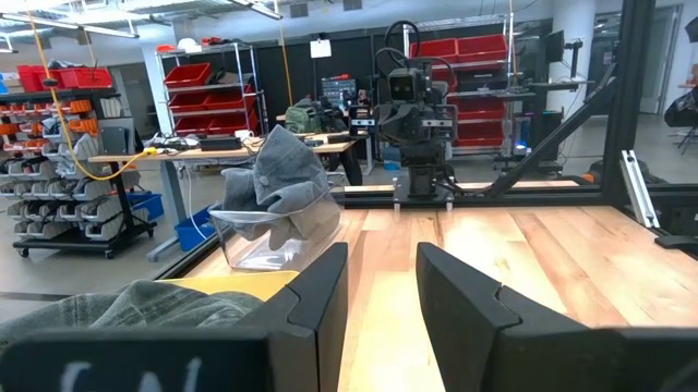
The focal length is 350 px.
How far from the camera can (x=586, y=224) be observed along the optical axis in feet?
2.008

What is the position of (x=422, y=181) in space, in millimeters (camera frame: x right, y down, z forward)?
(149, -39, 745)

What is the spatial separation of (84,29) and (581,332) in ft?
19.192

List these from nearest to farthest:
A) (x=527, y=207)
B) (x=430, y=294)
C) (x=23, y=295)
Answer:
(x=430, y=294) < (x=527, y=207) < (x=23, y=295)

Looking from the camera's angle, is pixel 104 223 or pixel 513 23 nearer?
pixel 104 223

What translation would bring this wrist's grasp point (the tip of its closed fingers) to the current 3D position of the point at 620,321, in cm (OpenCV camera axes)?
(27.6, 11.1, 26.3)

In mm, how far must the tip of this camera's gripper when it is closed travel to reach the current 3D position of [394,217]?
618

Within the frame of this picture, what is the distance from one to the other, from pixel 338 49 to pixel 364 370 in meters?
4.128

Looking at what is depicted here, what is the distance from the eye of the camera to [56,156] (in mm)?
2551

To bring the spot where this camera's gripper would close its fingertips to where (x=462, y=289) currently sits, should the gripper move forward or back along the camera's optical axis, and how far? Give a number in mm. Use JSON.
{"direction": "back", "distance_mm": 36}

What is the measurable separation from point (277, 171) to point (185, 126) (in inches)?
166.17

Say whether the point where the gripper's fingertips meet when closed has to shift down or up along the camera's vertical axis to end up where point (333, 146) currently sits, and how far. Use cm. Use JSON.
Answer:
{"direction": "up", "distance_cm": 33.2}

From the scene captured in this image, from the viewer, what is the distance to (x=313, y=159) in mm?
594

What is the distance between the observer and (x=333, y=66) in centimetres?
405.6

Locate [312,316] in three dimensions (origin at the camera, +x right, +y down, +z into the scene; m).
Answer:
(-0.007, 0.021, 0.063)

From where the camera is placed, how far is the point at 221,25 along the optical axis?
435.1 cm

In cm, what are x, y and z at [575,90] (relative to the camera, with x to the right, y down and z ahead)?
(210.5, -102.7, 329.8)

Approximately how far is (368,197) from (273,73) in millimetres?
3782

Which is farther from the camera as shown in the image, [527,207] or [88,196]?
[88,196]

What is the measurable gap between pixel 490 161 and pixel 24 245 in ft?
15.156

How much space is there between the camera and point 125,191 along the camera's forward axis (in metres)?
3.034

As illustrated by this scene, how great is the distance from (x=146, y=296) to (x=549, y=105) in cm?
393.5

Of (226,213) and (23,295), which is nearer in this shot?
(226,213)

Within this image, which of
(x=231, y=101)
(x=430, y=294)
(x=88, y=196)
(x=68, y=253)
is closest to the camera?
(x=430, y=294)

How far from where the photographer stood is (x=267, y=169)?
0.560 m

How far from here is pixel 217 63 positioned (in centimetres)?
415.3

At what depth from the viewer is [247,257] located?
546 mm
